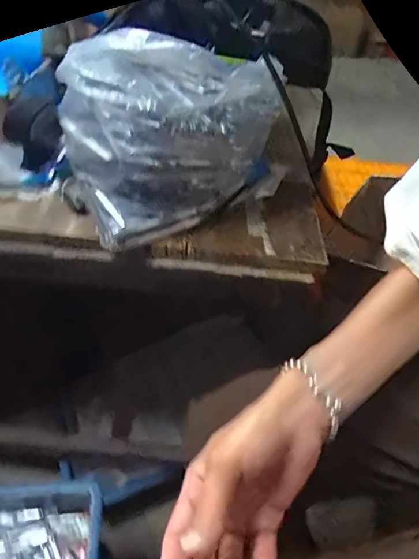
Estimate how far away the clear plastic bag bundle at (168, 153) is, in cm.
42.6
